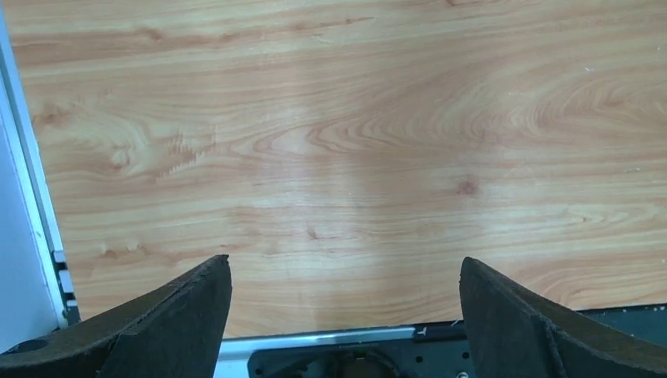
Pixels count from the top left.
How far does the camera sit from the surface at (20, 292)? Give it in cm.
Estimated at 38.9 centimeters.

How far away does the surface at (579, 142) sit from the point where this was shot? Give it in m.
Estimated at 0.334 meters.

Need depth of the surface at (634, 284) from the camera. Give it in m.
I'd estimate 0.351 meters.

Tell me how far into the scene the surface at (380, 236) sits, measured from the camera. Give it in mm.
Around 357 millimeters.

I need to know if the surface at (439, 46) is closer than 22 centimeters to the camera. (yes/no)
no

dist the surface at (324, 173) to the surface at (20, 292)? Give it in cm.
Close to 29.5 centimeters.

